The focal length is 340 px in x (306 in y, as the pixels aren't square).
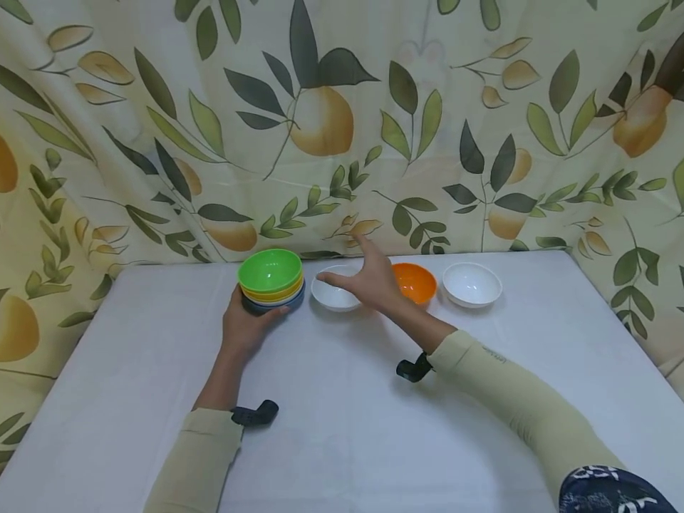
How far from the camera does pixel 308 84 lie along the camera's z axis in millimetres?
472

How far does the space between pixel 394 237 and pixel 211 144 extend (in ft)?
1.268

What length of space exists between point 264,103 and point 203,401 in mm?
463

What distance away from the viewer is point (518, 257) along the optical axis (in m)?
0.759

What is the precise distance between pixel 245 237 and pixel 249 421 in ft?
1.157

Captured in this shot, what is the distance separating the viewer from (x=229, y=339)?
54.7cm

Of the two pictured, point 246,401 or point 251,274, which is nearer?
point 246,401

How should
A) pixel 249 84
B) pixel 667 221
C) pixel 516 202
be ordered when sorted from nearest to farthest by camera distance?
1. pixel 249 84
2. pixel 667 221
3. pixel 516 202

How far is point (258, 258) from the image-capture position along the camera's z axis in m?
0.616

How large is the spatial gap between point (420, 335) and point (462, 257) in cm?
36.9

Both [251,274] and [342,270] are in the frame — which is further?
[342,270]

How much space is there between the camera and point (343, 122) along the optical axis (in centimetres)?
52.9

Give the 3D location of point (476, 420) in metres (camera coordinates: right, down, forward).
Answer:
(0.202, 0.272, 0.499)

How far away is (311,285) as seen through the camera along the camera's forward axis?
0.658 m

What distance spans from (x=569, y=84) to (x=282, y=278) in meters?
0.572

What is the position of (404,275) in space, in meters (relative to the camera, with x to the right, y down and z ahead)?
(0.124, 0.042, 0.666)

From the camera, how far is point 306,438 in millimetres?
496

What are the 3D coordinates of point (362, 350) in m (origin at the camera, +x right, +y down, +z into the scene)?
(0.037, 0.182, 0.596)

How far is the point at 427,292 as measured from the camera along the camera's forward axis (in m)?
0.654

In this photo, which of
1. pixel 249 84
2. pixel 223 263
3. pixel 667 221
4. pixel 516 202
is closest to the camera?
pixel 249 84

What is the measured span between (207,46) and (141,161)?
25.3cm

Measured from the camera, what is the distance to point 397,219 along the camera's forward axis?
26.48 inches
